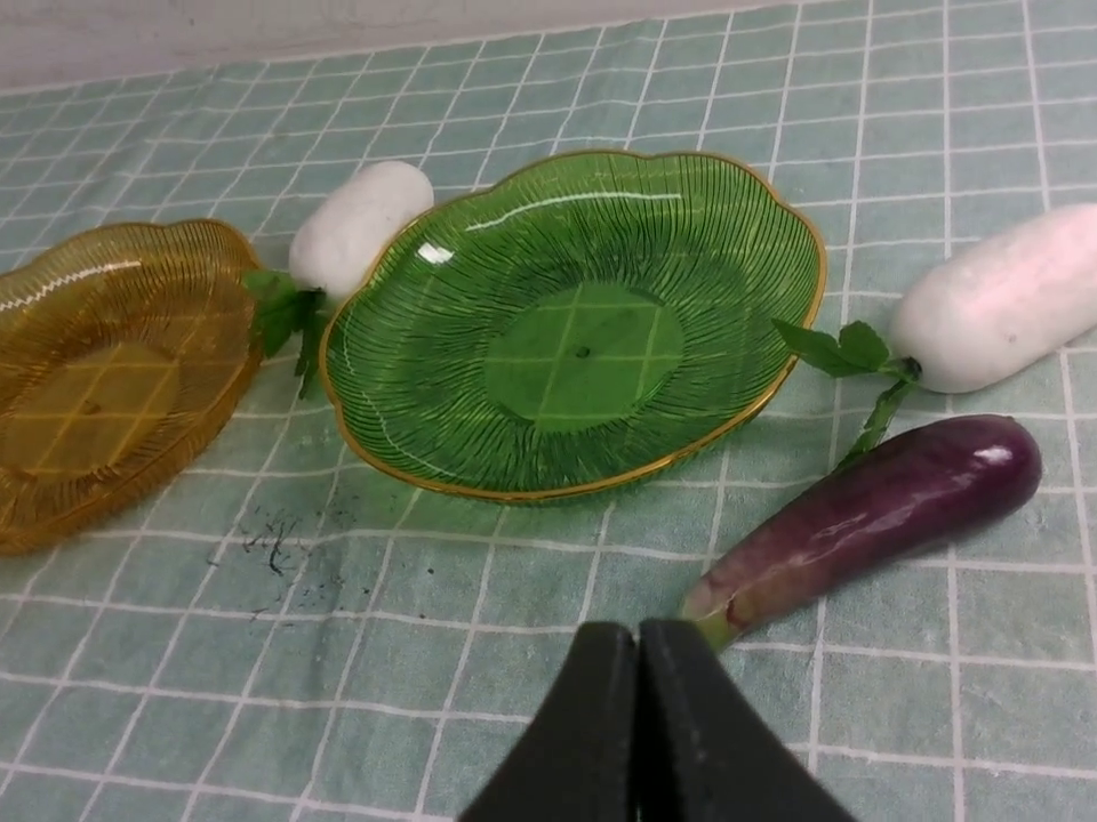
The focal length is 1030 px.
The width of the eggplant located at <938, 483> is 3.9 cm.
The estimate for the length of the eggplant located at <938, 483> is 14.6 cm.
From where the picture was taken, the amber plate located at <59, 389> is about 61.7 cm away.
